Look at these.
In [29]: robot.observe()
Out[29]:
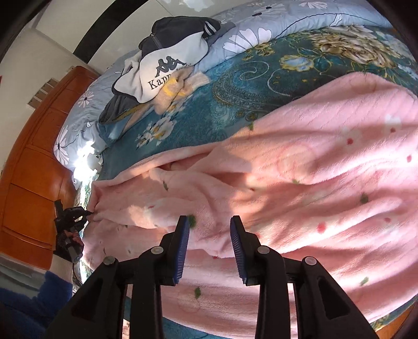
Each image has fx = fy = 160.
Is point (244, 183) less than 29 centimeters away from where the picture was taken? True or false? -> true
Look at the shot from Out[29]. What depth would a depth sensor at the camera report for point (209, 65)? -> 37.4 centimeters
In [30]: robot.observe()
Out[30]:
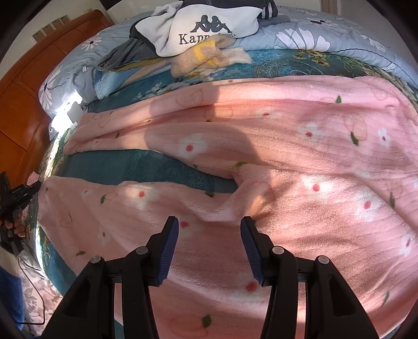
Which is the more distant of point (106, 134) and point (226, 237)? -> point (106, 134)
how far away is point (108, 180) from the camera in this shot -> 24.4 centimeters
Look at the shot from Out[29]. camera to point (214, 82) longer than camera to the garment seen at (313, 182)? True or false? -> true
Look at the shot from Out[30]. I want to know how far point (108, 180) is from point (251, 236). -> 25.6 centimeters
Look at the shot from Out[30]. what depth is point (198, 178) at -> 18.9 centimeters
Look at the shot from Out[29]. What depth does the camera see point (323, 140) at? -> 12.8 centimeters
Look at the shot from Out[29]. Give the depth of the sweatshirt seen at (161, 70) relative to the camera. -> 33.3 centimeters
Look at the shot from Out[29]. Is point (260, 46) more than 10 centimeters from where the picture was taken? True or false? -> true
